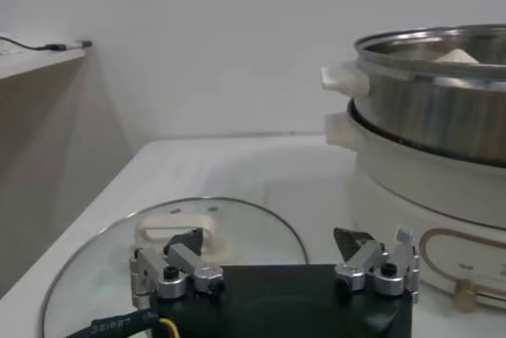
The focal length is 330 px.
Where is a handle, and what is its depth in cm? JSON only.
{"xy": [343, 79], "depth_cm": 32.8}
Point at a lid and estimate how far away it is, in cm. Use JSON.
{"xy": [251, 237], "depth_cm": 41.3}
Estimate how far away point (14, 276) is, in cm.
95.1
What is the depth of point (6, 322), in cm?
33.0
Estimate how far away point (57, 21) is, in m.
0.652
